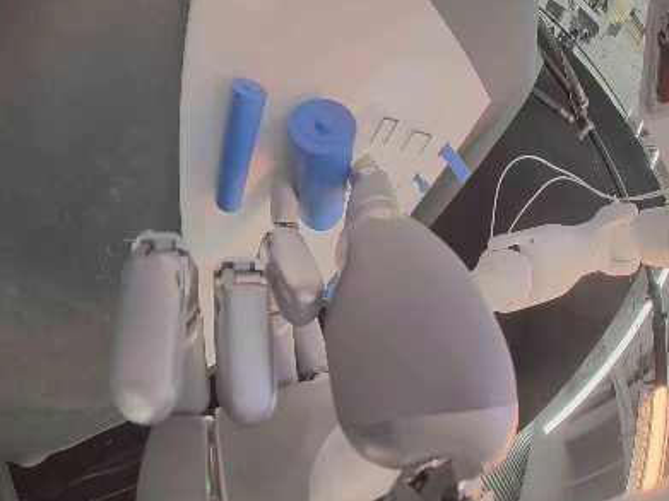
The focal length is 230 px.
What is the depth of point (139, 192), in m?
0.081
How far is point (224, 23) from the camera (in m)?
0.062
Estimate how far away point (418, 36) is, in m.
0.120
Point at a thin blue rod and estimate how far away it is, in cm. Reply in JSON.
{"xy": [240, 141], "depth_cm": 8.3}
